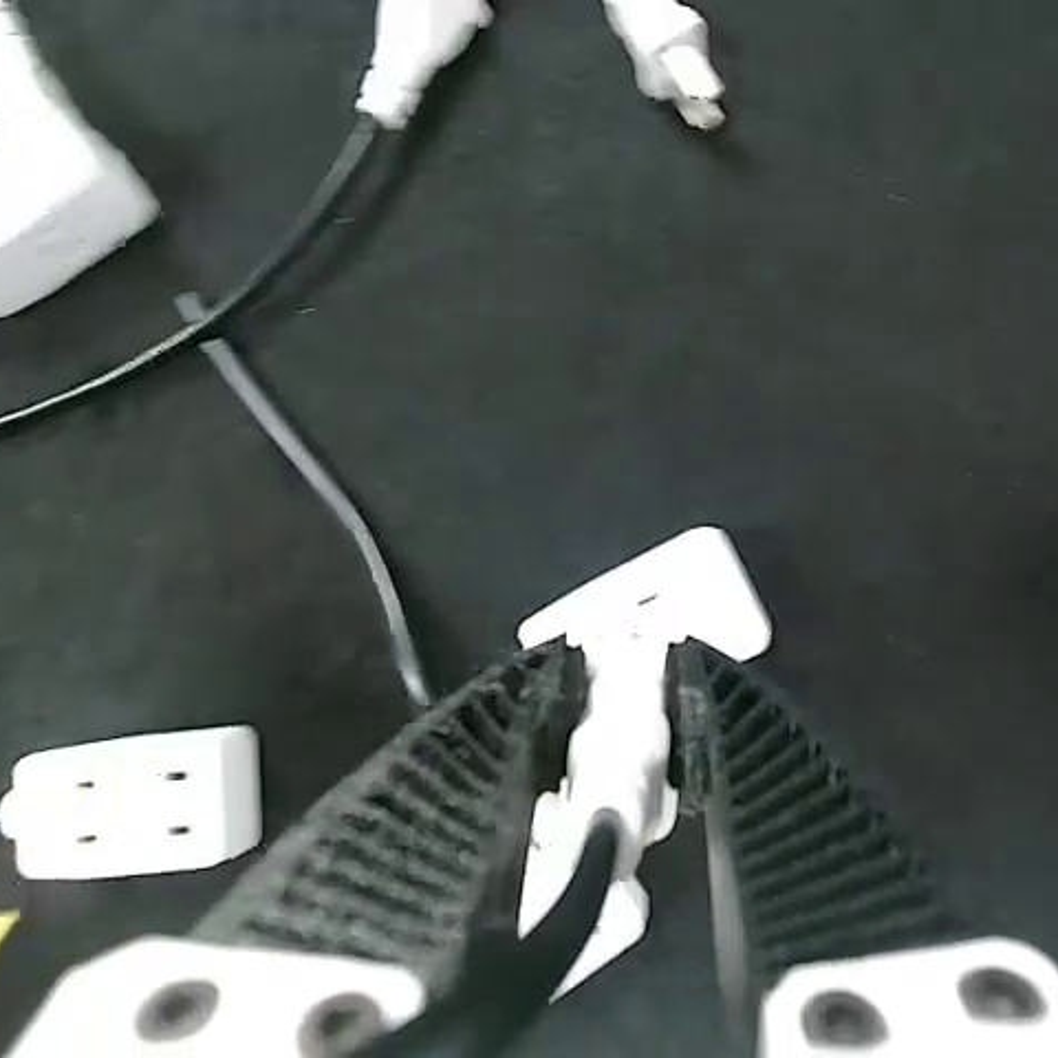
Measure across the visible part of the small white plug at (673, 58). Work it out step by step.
True size ~ 1.8 cm
Edges: (636, 75), (706, 43)
Apparent size = sqrt((706 - 636)**2 + (75 - 43)**2) = 77 px
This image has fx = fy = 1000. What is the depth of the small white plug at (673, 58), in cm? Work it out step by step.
Distance from the camera = focal length * true size / apparent size = 1000 * 1.8 / 77 = 23.4 cm
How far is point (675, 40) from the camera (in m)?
0.233
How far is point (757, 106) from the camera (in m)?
0.240
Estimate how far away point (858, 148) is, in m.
0.238
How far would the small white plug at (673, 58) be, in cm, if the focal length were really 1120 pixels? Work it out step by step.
Distance from the camera = focal length * true size / apparent size = 1120 * 1.8 / 77 = 26.2 cm
